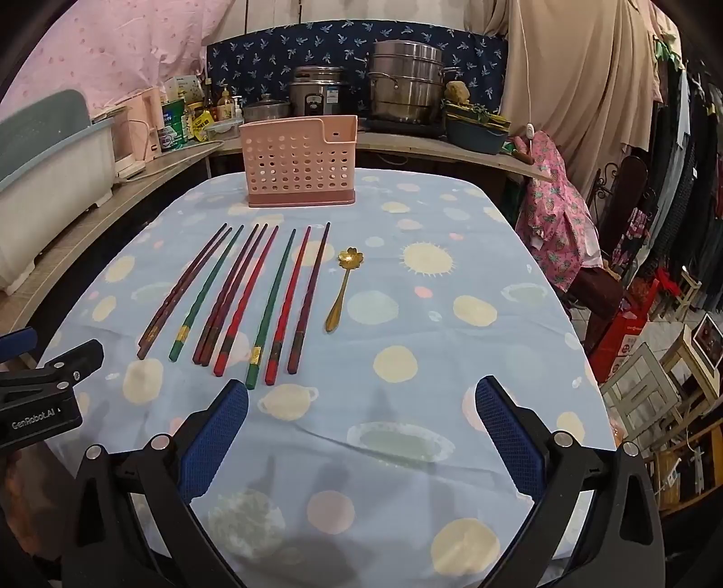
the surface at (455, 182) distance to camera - 57.0 cm
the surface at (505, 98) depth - 87.2 cm
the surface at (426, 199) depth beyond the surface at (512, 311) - 20.4 cm
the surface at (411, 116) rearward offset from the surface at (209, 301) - 54.9 cm
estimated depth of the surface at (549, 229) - 82.5 cm
